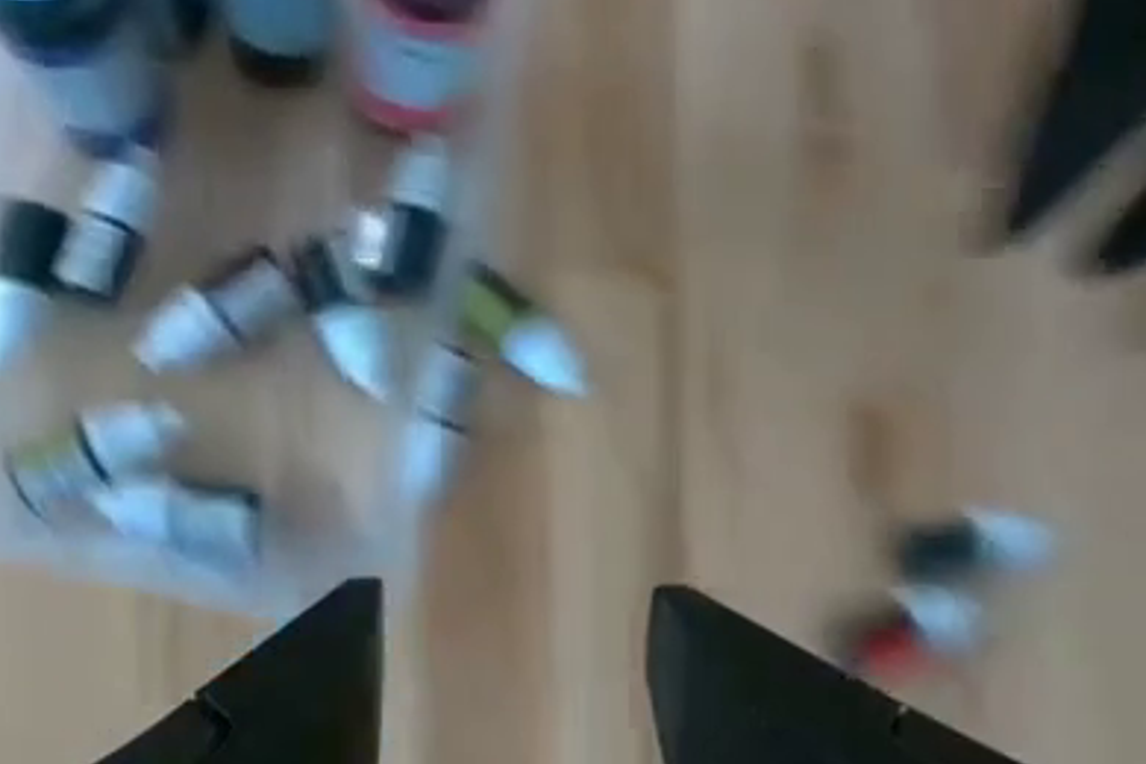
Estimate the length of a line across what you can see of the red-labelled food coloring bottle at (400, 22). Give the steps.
Physical size ≈ 3.3 cm
Endpoints: (359, 16), (478, 35)
Size in pixels = √((478 − 359)² + (35 − 16)²) = 121 px
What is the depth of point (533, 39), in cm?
32.7
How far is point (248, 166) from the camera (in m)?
0.309
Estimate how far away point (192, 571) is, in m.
0.297
